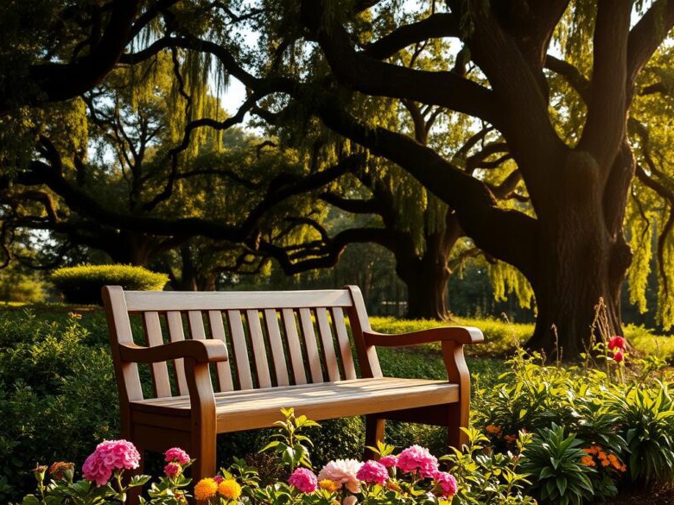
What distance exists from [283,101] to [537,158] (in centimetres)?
420

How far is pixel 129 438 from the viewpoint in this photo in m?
2.89

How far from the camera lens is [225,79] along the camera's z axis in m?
13.0

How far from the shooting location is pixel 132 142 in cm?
2525

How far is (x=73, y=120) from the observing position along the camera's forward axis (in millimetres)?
15071

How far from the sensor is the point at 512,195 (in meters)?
18.2

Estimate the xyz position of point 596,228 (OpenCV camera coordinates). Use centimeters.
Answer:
(311, -29, 942)

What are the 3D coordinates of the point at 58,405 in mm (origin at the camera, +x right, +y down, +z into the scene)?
(-1255, 689, 3506)

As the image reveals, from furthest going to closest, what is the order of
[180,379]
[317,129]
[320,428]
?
[317,129], [320,428], [180,379]

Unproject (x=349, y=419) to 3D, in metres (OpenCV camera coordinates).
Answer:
(0.07, 0.91, 4.24)

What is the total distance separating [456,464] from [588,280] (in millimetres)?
7100

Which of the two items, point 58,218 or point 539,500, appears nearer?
point 539,500

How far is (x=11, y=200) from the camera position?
2063 centimetres

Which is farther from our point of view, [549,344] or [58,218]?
[58,218]

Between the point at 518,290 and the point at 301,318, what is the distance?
14710 mm

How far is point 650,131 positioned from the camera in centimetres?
1384

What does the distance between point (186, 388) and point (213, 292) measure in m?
0.44

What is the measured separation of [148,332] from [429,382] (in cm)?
139

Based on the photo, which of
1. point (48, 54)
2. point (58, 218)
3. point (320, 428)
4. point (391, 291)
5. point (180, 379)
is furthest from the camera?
point (391, 291)

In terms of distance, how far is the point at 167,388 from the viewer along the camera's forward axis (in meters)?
3.14

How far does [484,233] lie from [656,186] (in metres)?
4.65

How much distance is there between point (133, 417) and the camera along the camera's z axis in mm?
2895
